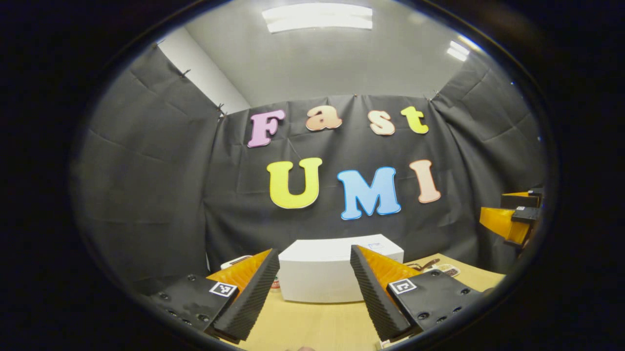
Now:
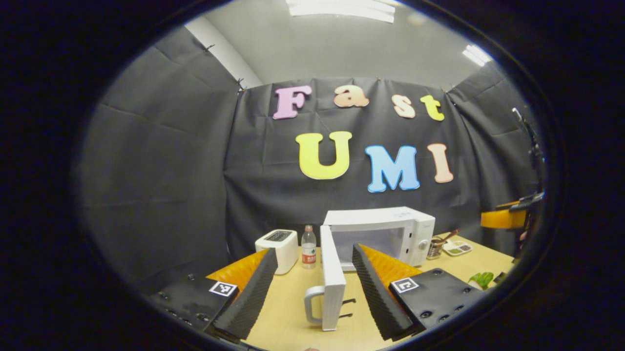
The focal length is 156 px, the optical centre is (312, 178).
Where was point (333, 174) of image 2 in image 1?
[302, 203]
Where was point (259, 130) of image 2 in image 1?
[234, 159]
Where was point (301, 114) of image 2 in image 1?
[274, 141]
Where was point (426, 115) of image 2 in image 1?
[407, 130]
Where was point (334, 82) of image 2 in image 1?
[308, 103]
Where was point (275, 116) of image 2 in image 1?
[249, 144]
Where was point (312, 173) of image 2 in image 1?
[282, 202]
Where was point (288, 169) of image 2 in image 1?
[260, 199]
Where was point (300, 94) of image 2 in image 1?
[273, 120]
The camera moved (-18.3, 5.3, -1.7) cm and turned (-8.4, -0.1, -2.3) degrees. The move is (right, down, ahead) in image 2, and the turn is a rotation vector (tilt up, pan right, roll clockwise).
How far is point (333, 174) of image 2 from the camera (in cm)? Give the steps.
In image 1: (302, 203)
Lens distortion: small
With the camera's turn undone = (302, 203) rotated by (8.4, 0.1, 2.3) degrees = (302, 180)
Parallax in x = 302 - 333 = -31 px
Pixels from centre = 302 - 312 = -10 px
Depth = (focal length * move right - pixels from centre * move ahead) / parallax = (156 * (-18.3) - (-10) * (-1.7)) / (-31) = (-2854.8 - 17) / (-31) = -2871.8 / (-31) = 92.6 cm
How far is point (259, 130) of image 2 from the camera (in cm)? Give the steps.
In image 1: (234, 159)
Lens distortion: too large to triangulate
Estimated depth ≈ 103.0 cm
